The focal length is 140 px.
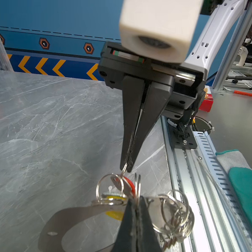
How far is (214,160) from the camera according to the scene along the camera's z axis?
0.335 meters

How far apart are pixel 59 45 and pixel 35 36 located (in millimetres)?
100

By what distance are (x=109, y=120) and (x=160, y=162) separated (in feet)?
0.635

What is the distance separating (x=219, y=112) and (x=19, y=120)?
645 mm

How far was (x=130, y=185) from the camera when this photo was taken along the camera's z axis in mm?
109

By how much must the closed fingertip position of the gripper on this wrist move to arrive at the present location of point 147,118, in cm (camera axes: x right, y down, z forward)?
(1.3, -5.5, 2.8)

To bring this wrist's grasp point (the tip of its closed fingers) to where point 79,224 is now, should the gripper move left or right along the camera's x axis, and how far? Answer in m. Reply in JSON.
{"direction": "left", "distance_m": 0.078}

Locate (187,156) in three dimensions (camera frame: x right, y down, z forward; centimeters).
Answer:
(15.4, 7.1, 34.5)

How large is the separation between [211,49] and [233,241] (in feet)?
1.153

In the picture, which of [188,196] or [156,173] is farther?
[156,173]

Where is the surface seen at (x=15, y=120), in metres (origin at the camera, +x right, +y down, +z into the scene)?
(-0.301, -0.015, 0.413)

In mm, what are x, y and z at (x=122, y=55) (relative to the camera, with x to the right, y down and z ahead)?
(-2, -60, 127)

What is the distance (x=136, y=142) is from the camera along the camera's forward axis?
0.125m

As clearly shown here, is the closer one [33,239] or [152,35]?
[152,35]

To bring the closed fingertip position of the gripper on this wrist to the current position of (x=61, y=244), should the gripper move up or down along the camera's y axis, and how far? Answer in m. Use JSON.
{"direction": "down", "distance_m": 0.110}

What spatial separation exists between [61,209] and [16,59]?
0.745 m

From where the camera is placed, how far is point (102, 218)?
23.8 centimetres

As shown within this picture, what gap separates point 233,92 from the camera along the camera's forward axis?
62.7 centimetres

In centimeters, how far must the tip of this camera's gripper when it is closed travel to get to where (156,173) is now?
22.2

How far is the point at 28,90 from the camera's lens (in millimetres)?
542

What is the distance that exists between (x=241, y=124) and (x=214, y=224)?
0.359 metres

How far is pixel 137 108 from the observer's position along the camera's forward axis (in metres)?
0.123

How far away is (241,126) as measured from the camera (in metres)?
0.438

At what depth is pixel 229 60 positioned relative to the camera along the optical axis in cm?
56.5

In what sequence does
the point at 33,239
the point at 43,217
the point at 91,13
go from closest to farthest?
the point at 33,239, the point at 43,217, the point at 91,13

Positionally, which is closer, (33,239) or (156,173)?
(33,239)

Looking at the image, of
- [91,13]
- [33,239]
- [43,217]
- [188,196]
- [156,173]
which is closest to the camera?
[33,239]
